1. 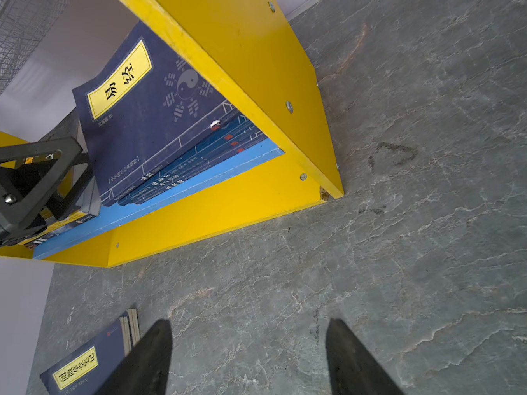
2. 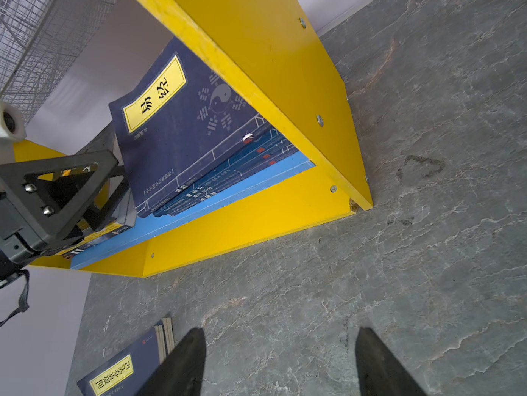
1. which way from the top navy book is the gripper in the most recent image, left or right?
right
